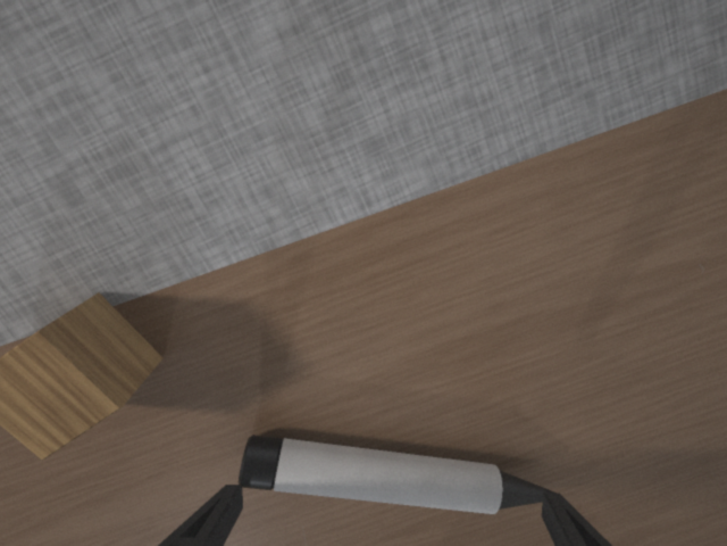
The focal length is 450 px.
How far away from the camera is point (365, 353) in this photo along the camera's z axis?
15.3 cm

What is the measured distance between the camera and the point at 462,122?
0.429 ft

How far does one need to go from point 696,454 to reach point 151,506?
212 millimetres

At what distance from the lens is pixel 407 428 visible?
0.534ft

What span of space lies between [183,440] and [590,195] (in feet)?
0.53

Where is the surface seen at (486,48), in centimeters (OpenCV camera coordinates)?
(3.5, -6.4, 12.5)

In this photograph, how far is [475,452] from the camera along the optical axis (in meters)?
0.17

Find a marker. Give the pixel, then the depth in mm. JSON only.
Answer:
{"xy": [381, 477], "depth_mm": 151}

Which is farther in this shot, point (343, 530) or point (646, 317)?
point (343, 530)

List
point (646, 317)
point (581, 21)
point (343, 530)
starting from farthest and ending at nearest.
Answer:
point (343, 530) → point (646, 317) → point (581, 21)

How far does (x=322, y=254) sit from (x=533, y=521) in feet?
0.46

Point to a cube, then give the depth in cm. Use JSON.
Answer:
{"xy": [65, 377], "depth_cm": 12.2}

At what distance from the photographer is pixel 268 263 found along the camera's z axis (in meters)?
0.14

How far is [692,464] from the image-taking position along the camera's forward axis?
172 millimetres

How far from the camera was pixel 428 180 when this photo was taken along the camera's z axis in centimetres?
13.6

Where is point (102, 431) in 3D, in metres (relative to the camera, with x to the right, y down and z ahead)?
(-0.088, 0.054, 0.160)

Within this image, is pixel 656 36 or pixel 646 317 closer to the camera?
pixel 656 36

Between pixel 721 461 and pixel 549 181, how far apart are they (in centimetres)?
14.2

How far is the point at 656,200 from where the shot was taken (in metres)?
0.14
